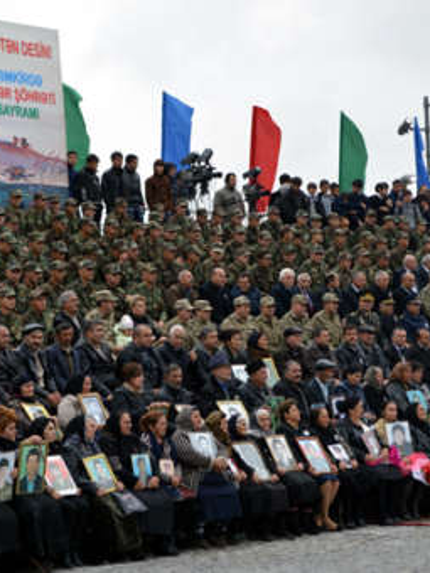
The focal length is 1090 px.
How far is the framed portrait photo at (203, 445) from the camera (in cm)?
1129.7
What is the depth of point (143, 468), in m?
10.797
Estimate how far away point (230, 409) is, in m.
12.273
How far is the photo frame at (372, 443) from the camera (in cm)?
1303.1
